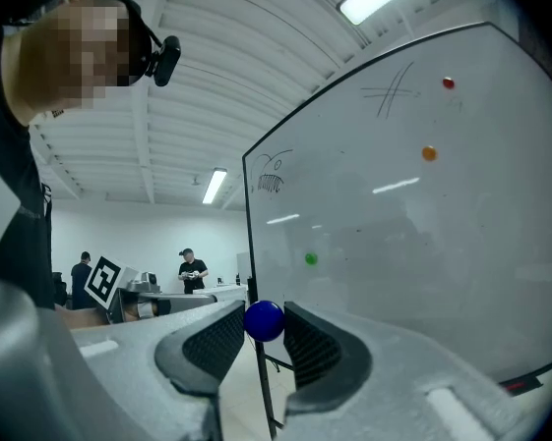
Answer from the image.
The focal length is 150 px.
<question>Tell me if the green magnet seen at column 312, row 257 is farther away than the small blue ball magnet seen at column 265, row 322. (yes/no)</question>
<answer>yes</answer>
